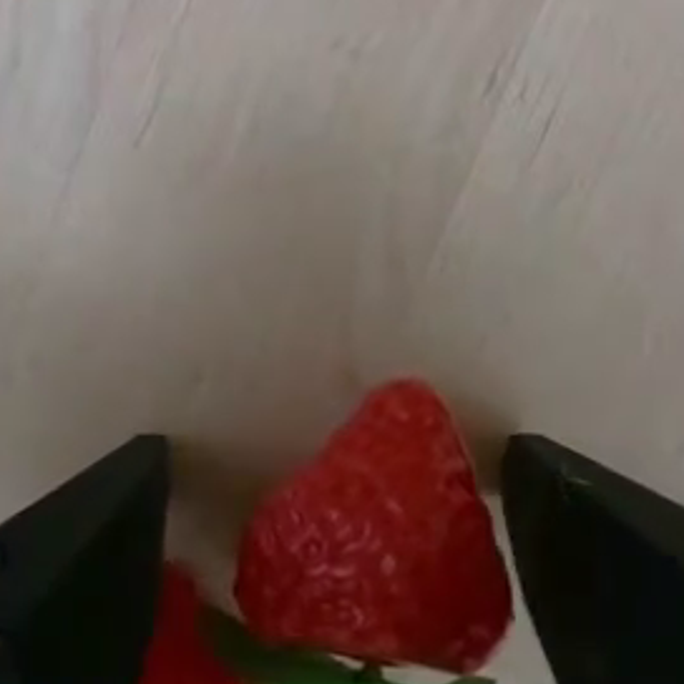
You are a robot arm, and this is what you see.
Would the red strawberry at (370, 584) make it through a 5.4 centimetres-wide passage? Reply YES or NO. YES.
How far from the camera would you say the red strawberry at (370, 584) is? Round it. 8 centimetres.
